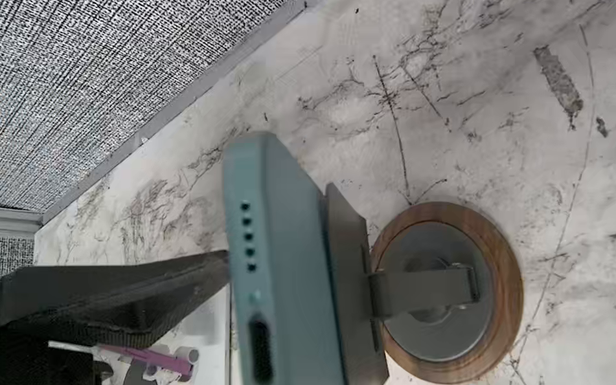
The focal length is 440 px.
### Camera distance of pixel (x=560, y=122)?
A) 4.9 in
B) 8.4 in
B

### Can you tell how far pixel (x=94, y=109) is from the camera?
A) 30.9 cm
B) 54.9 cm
B

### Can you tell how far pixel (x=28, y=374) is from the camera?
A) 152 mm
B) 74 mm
A

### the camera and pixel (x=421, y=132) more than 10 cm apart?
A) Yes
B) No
A

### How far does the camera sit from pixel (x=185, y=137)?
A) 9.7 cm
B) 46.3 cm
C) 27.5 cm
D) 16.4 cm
B

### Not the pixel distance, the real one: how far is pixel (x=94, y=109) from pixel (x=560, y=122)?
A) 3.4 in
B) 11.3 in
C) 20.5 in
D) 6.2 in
C

